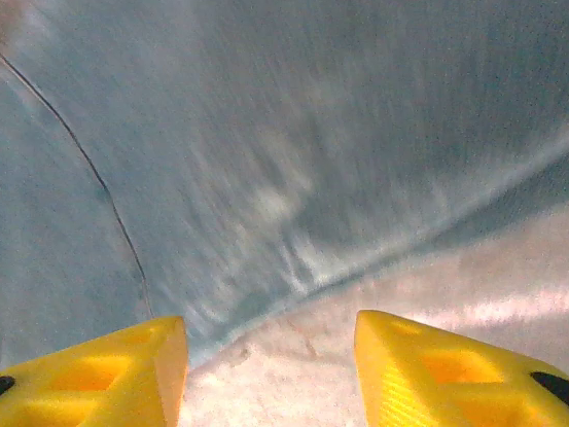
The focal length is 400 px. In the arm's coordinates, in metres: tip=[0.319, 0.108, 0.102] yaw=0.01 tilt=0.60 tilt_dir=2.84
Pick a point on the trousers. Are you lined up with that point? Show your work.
Trousers: at (296, 87)
Spot straight below the gripper: (388, 217)
Gap right in the image ≈ -0.041 m
Gap up in the image ≈ 0.051 m
Image right, in the arm's axes = (cos(yaw), sin(yaw)) = (cos(0.01), sin(0.01)) = (1.000, 0.010)
Image up, in the arm's axes = (-sin(yaw), cos(yaw)) = (-0.010, 1.000)
Move = gap right × image right + gap up × image up = -0.041 × (1.000, 0.010) + 0.051 × (-0.010, 1.000) = (-0.042, 0.051) m
New position = tip + move = (0.319, 0.108) + (-0.042, 0.051) = (0.277, 0.159) m
Length of the move = √((-0.042)² + 0.051²) = 0.066 m
Lined up (within 0.02 m)? 0.066 ≥ 0.02, so no
